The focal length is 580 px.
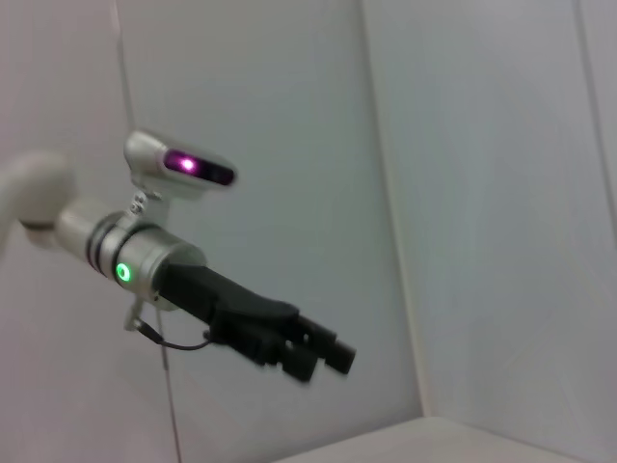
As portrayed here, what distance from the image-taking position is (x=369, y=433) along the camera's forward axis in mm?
855

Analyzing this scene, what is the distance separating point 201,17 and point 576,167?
0.515 metres

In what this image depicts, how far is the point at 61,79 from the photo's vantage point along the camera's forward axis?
0.725 meters

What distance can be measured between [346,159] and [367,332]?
0.857 ft

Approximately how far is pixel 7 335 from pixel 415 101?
60.8 cm

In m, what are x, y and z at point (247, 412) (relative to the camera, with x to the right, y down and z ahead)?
(-0.092, 0.243, 0.796)

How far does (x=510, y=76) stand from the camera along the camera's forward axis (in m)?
0.675

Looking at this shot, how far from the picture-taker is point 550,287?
661 mm

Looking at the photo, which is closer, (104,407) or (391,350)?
(104,407)

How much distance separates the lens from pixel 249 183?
2.663 feet

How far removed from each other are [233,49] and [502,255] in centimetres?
45.3

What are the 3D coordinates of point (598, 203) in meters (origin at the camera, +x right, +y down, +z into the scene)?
(0.285, -0.030, 0.593)

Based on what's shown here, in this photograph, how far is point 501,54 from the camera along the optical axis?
683mm

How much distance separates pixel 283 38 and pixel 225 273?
347mm

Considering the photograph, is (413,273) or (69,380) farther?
(413,273)

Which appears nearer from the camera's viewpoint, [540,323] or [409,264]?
[540,323]

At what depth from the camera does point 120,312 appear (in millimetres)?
739

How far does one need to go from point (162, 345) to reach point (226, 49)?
0.408 meters

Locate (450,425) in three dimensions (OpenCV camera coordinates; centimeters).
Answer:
(19.4, 27.6, 84.1)

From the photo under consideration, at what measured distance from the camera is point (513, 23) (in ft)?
2.170

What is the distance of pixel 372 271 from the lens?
88.3cm
